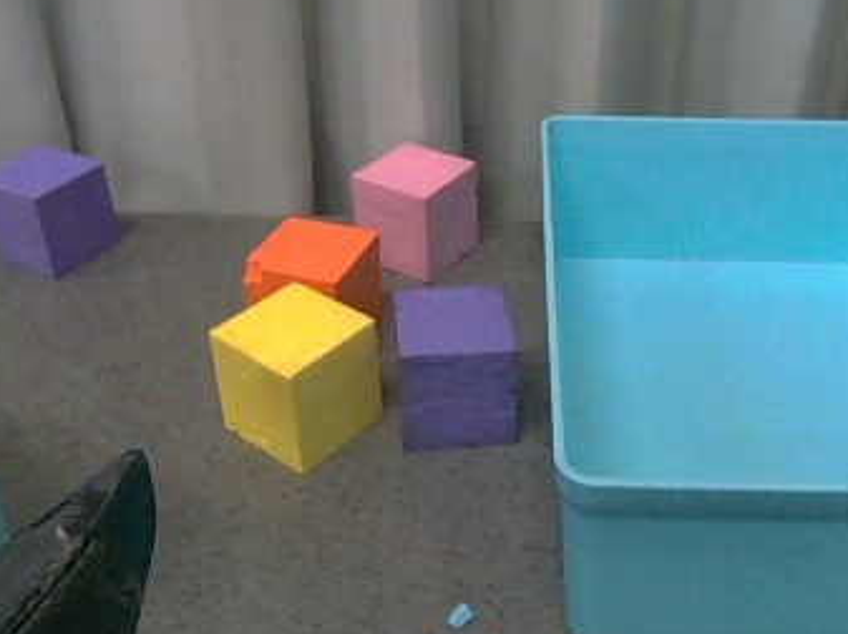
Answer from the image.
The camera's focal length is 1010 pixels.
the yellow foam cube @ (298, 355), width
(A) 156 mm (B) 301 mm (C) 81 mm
C
